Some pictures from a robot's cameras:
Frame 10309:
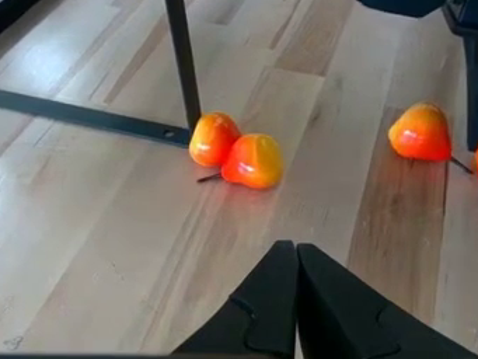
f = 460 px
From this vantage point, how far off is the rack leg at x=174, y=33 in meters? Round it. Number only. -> 0.23
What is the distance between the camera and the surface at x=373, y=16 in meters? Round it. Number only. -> 0.36
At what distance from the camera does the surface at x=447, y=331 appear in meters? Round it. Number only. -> 0.20
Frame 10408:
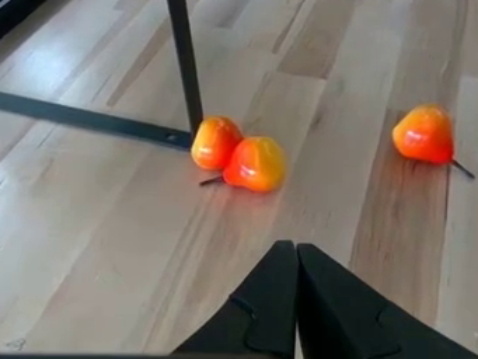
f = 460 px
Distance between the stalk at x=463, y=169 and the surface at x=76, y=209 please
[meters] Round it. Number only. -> 0.22
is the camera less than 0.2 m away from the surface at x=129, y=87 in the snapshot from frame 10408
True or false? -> False
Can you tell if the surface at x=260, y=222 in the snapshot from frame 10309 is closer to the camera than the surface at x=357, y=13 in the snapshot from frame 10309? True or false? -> True
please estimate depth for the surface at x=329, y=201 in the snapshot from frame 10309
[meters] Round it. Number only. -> 0.25
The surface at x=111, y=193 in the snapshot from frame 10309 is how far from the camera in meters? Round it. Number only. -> 0.26
